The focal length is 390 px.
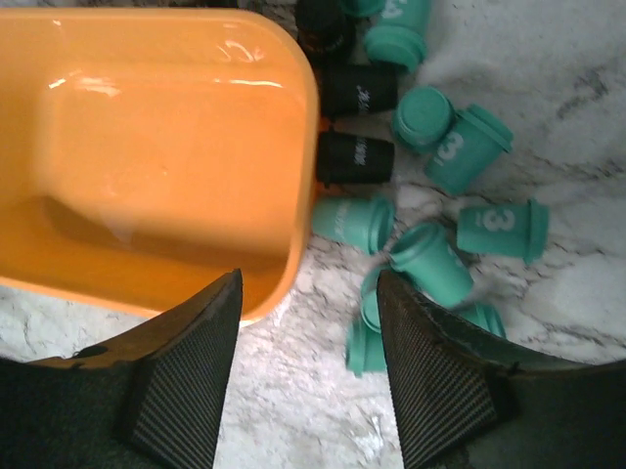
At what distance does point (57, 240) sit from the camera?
29.1 cm

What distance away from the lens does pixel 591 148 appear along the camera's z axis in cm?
21.2

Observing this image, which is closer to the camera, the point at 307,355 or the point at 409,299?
the point at 409,299

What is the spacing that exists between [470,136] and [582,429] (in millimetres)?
183

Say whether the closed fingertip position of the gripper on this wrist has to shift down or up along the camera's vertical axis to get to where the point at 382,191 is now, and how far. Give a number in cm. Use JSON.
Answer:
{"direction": "up", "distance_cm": 4.7}

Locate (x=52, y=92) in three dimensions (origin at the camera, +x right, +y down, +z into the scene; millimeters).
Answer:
(-202, -111, 292)

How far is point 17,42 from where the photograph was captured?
0.25 metres

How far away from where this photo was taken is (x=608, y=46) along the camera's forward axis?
206mm

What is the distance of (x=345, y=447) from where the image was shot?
0.857 ft

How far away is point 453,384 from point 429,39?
22.0 centimetres

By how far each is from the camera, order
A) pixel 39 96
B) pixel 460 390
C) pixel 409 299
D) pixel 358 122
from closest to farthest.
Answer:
pixel 460 390 → pixel 409 299 → pixel 358 122 → pixel 39 96

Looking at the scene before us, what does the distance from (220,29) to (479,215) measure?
16.8cm

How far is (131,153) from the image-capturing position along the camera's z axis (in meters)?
0.28

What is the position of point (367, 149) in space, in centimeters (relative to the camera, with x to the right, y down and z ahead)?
(2.9, -4.9, 21.5)

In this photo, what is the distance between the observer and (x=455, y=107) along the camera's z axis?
0.23 metres

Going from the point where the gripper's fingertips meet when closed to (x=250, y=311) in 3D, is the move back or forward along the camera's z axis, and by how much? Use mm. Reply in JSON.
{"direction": "forward", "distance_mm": 48}

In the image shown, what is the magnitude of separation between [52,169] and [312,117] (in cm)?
23.7

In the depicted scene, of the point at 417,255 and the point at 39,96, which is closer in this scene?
the point at 417,255

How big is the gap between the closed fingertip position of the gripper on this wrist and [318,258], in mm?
106

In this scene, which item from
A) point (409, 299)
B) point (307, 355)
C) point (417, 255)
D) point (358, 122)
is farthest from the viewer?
point (307, 355)

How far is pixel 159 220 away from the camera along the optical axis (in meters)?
0.28

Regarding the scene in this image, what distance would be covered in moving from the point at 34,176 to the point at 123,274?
4.85 inches

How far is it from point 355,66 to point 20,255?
0.25 metres

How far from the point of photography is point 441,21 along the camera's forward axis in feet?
0.74

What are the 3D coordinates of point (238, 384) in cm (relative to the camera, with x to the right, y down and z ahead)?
(-5.6, 10.7, 27.6)

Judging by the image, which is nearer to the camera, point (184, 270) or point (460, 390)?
point (460, 390)

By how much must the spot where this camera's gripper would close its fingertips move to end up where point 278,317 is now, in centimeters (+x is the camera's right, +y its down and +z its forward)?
(-2.0, 3.7, 11.6)
